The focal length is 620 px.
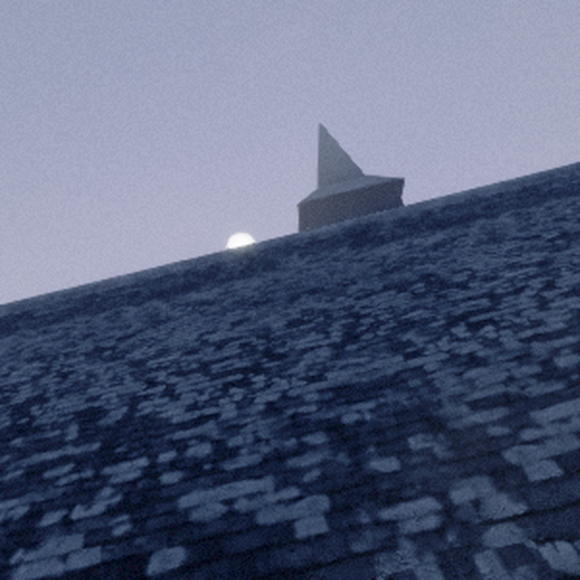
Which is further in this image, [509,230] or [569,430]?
[509,230]

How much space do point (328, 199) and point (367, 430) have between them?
62.9ft

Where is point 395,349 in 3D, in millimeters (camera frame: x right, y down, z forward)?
(1314, 761, 7725)

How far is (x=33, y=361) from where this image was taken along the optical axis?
988cm

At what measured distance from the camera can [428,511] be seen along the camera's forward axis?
5045 millimetres

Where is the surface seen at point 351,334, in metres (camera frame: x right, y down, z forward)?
(0.83, 0.62, 8.42)

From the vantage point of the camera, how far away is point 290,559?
487 centimetres

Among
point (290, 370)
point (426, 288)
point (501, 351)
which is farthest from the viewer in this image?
point (426, 288)

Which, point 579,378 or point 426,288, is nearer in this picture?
point 579,378

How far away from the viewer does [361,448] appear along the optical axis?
19.7 feet

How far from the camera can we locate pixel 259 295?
10575 millimetres

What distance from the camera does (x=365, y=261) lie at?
36.2 feet

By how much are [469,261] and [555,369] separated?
3.58 metres

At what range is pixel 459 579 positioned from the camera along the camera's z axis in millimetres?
4376

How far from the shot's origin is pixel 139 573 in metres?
5.06

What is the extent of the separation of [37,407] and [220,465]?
3426 mm

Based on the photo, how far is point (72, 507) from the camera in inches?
238

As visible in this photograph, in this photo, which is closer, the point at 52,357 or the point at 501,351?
the point at 501,351

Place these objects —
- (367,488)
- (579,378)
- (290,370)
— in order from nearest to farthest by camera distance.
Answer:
(367,488) < (579,378) < (290,370)

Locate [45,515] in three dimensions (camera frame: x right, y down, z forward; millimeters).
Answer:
(-2424, 2240, 6008)

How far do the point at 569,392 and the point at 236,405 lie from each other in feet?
11.8

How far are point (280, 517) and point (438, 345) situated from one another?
3200 millimetres

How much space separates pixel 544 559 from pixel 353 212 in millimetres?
20947
